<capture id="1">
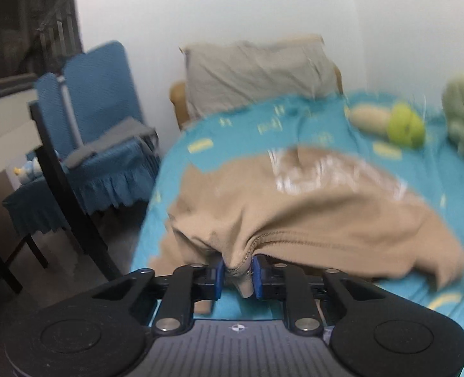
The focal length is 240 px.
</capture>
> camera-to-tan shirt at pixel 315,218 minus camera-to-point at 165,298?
117 millimeters
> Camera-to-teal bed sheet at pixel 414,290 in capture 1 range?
138 millimeters
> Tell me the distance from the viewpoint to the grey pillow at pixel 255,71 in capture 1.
902 millimeters
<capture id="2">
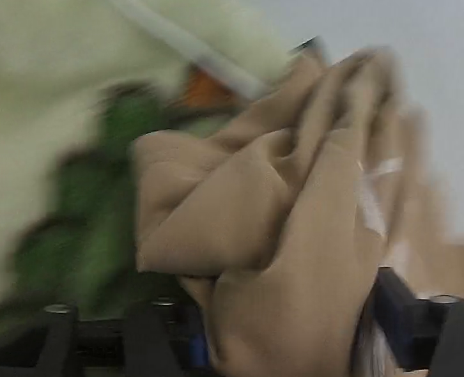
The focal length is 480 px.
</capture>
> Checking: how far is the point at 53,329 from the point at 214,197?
55 millimeters
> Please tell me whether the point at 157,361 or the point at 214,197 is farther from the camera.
the point at 214,197
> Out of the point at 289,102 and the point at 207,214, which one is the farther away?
the point at 289,102
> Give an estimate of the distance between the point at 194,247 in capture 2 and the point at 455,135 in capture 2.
402 millimeters
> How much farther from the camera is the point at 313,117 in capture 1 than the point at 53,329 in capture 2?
574 millimeters
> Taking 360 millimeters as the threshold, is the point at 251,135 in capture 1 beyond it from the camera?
yes
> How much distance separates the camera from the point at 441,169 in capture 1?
320 millimeters
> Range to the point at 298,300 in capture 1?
71 millimeters
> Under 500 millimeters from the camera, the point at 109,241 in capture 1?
no
